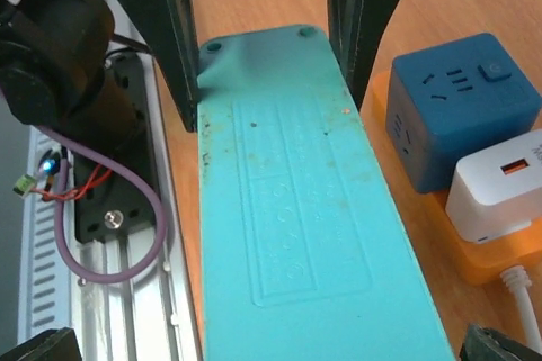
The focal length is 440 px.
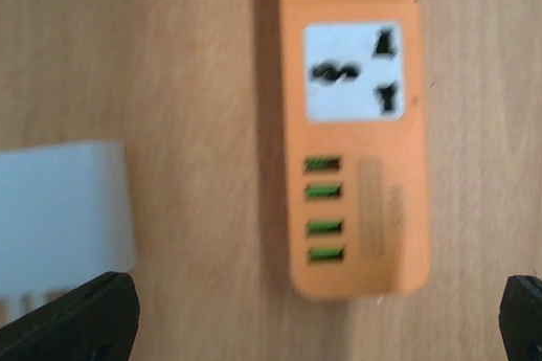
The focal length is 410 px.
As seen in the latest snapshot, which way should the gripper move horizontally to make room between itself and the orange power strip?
left

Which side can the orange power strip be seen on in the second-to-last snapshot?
right

